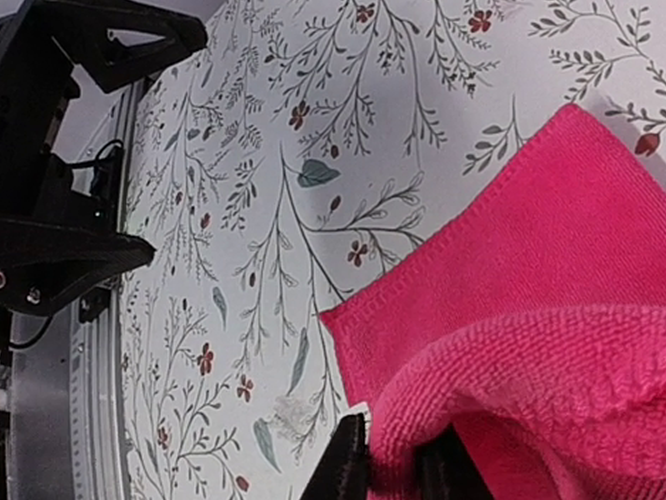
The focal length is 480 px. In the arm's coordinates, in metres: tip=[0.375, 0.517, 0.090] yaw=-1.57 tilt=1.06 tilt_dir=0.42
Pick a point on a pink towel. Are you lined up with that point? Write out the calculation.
Pink towel: pixel (565, 325)
Spot straight below the gripper: (528, 417)
Offset right in the picture: about 0.038 m
Offset up in the picture: about 0.018 m
Picture right, in the arm's axes = (cos(yaw), sin(yaw)) = (cos(-1.57), sin(-1.57)) = (0.001, -1.000)
Picture up, in the arm's axes = (-sin(yaw), cos(yaw)) = (1.000, 0.001)
Move = offset right * picture right + offset up * picture up = 0.038 * (0.001, -1.000) + 0.018 * (1.000, 0.001) = (0.018, -0.038) m
New position = tip + move = (0.375, 0.517) + (0.018, -0.038) = (0.393, 0.479) m
Length of the move = sqrt(0.018^2 + (-0.038)^2) = 0.042 m
Lined up (within 0.02 m)? 0.042 >= 0.02, so no
